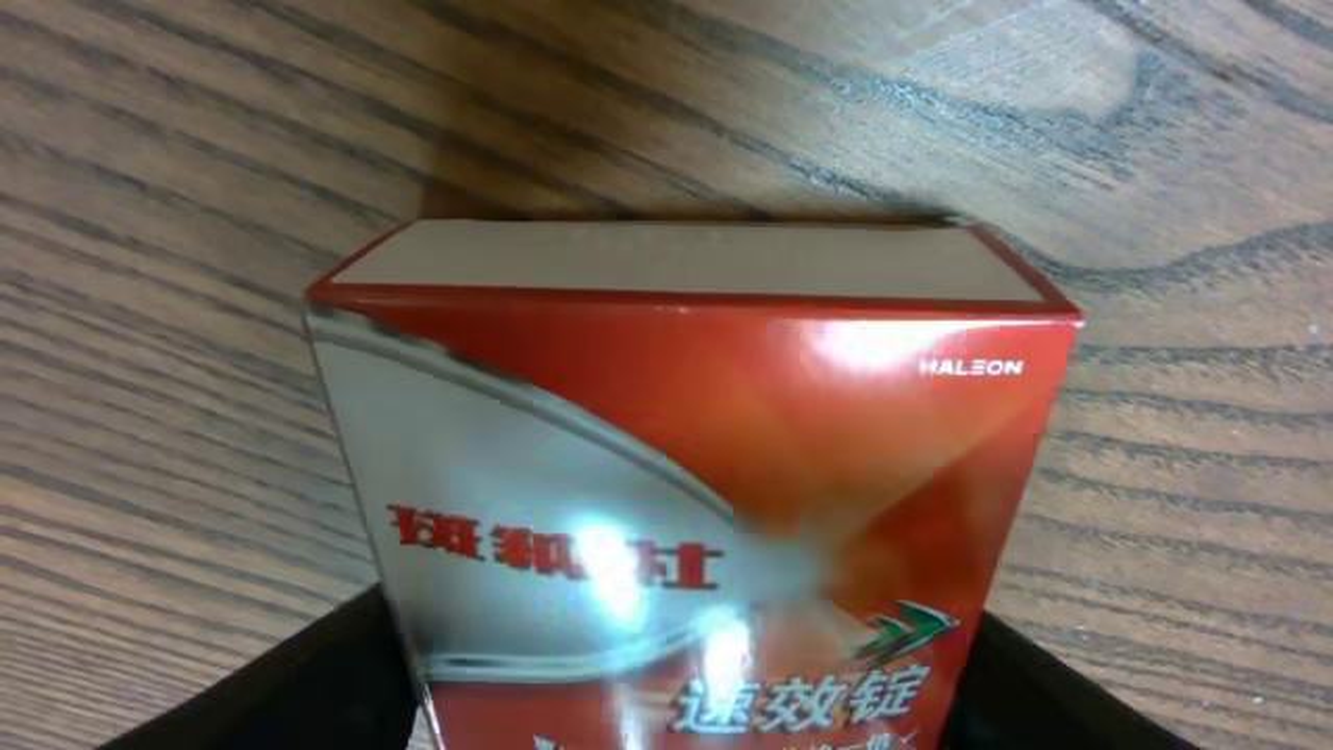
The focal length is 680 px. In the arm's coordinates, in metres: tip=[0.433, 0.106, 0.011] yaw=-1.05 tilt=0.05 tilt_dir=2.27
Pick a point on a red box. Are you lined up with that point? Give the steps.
Red box: at (692, 423)
Spot straight below the gripper: (662, 616)
Error right in the image ≈ 0.003 m
Error up in the image ≈ 0.041 m
Image right, in the arm's axes = (cos(yaw), sin(yaw)) = (cos(-1.05), sin(-1.05)) = (0.498, -0.867)
Image up, in the arm's axes = (-sin(yaw), cos(yaw)) = (0.867, 0.498)
Move = error right × image right + error up × image up = 0.003 × (0.498, -0.867) + 0.041 × (0.867, 0.498) = (0.037, 0.018) m
Goal = tip + move = (0.433, 0.106) + (0.037, 0.018) = (0.470, 0.124) m
Length of the move = √(0.037² + 0.018²) = 0.041 m
Lined up (within 0.02 m)? 0.041 ≥ 0.02, so no
